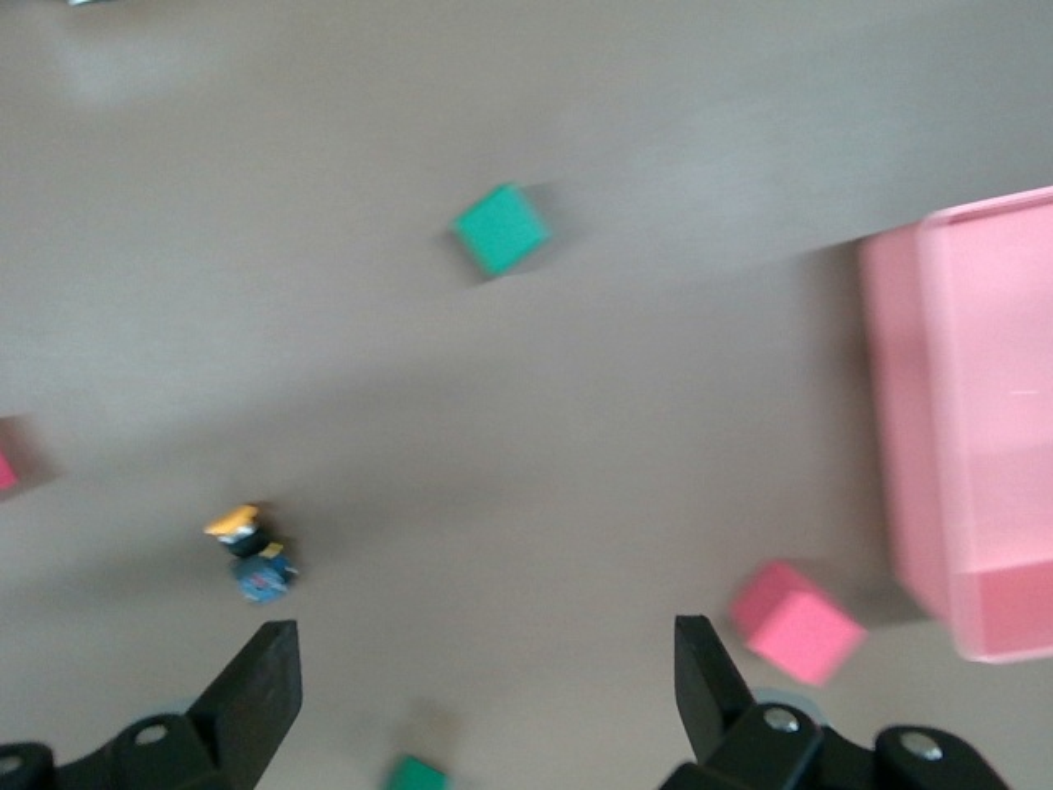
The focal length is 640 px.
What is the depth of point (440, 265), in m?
0.504
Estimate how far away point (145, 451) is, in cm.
53.9
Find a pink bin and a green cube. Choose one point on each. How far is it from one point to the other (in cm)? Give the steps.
Pink bin: pixel (960, 280), depth ~ 49.6 cm
Green cube: pixel (502, 226), depth ~ 44.8 cm
Gap in the image plane ~ 35.9 cm
Depth gap = 49.6 - 44.8 = 4.8 cm
Distance = sqrt(gap in the image plane**2 + depth gap**2) = sqrt(35.9**2 + 4.8**2) = 36.2 cm
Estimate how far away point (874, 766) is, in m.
0.099
